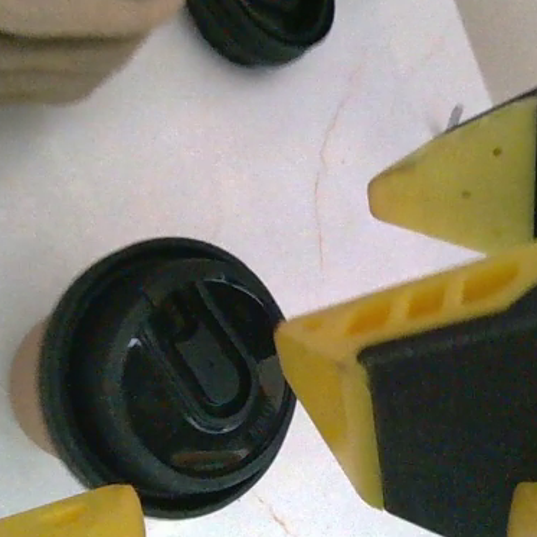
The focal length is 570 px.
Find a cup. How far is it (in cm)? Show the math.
Position in the image: (164, 377)
Endpoints: (141, 242), (186, 518)
Span in pixels = √((186 − 141)² + (518 − 242)²) = 280 px
Real span ≈ 8.6 cm
Depth = focal length × real span ÷ span in pixels = 570 × 8.6 ÷ 280 = 17.5 cm
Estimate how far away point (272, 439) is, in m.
0.187
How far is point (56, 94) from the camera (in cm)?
19.7
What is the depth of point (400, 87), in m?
0.456
